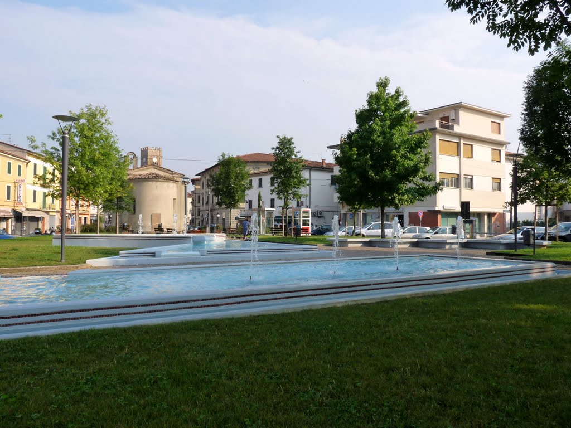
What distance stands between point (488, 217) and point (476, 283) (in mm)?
42194

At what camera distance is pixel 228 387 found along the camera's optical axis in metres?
3.75

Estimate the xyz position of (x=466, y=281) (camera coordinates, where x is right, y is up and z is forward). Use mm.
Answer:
(4407, -1636, 10812)

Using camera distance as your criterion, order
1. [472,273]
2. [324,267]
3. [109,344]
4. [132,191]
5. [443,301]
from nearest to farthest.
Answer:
[109,344] → [443,301] → [472,273] → [324,267] → [132,191]

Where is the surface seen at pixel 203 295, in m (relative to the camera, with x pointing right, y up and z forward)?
(-1.37, -1.36, 7.44)

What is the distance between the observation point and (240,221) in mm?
48031

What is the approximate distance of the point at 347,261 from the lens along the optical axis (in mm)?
16641

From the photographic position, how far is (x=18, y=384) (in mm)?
3748

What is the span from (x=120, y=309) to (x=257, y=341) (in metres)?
2.68

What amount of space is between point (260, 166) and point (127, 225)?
3666 centimetres

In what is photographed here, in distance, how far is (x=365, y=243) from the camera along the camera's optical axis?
94.5 feet

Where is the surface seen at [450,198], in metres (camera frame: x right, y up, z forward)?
(16.65, 1.54, 44.72)

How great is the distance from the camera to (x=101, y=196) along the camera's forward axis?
31.4 m

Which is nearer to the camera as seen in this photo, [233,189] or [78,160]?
[78,160]

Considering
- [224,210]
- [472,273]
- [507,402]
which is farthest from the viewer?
[224,210]

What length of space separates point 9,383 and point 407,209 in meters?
45.0

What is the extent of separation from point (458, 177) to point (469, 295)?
131ft

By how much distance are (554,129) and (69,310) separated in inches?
718

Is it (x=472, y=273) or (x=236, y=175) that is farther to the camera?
(x=236, y=175)

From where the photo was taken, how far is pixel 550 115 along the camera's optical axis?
17234 mm

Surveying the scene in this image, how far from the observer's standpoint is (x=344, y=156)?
97.0ft

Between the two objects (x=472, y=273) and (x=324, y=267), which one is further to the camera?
(x=324, y=267)

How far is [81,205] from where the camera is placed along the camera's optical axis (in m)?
34.2
